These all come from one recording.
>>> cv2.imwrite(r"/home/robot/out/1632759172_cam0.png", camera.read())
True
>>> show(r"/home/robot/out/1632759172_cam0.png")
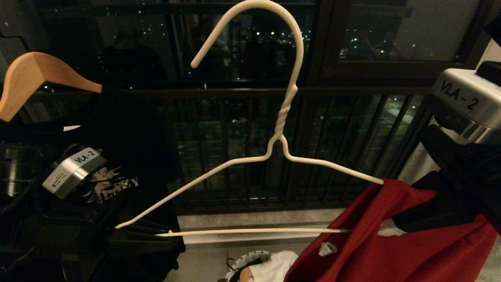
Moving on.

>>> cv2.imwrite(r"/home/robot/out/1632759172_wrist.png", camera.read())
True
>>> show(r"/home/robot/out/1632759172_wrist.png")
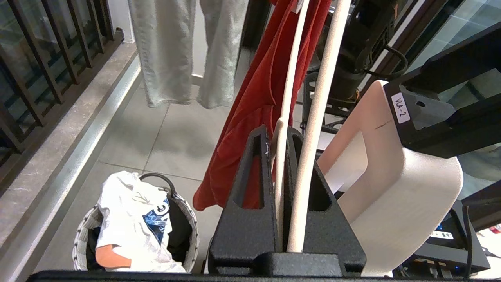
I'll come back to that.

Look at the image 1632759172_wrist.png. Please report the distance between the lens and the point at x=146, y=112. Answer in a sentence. I'd say 151.0 cm.
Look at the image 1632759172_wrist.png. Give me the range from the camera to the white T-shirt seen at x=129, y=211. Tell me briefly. 83.2 cm from the camera.
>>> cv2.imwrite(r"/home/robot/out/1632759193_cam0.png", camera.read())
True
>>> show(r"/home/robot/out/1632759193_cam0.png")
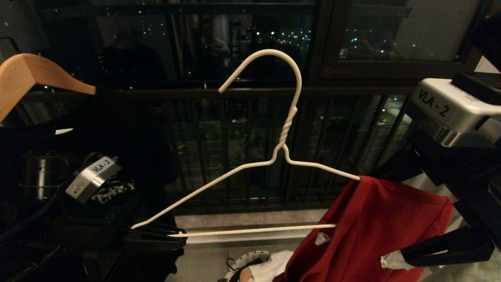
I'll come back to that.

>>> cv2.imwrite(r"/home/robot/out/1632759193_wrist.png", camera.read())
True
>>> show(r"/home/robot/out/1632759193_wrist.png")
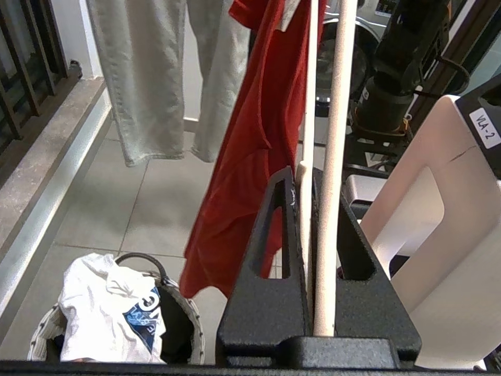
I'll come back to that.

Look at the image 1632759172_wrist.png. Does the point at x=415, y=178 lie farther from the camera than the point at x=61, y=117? No
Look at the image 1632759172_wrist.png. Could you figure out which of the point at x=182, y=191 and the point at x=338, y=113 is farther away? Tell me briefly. Probably the point at x=182, y=191.
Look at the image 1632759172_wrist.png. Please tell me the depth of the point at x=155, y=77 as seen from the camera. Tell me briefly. Maybe 98.7 cm.
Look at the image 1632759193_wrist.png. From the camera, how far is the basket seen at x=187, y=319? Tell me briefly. Approximately 87.6 cm.
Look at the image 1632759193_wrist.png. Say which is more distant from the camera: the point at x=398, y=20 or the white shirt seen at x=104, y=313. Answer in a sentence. My answer is the white shirt seen at x=104, y=313.
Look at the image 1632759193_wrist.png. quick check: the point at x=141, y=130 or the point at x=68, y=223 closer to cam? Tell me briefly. The point at x=141, y=130.
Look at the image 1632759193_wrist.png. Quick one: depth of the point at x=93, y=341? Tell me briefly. Estimated at 76.4 cm.
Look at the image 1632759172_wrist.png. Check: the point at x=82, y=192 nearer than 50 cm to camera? No
